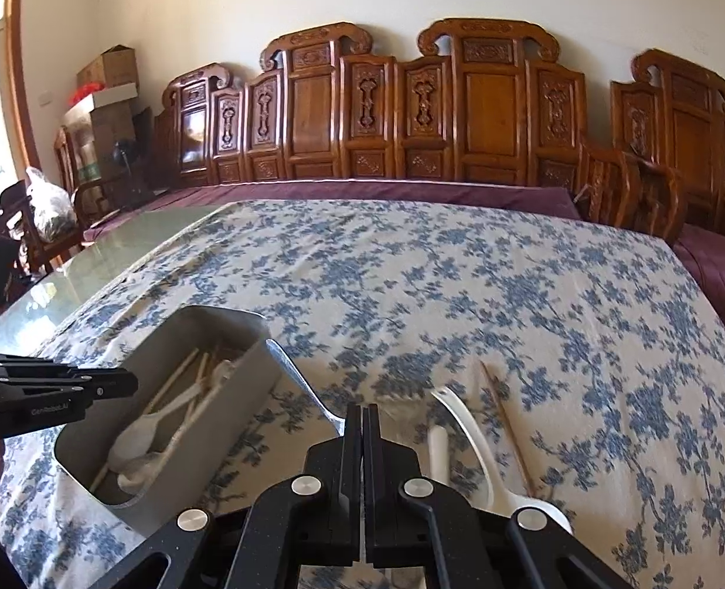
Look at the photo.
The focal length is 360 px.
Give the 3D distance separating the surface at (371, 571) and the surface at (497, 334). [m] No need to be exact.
0.25m

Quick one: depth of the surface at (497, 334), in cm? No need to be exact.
35cm

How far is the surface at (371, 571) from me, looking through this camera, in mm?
169mm

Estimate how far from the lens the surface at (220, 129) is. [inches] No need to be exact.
61in

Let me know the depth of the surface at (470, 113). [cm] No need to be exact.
114cm

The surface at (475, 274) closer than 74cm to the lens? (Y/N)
Y

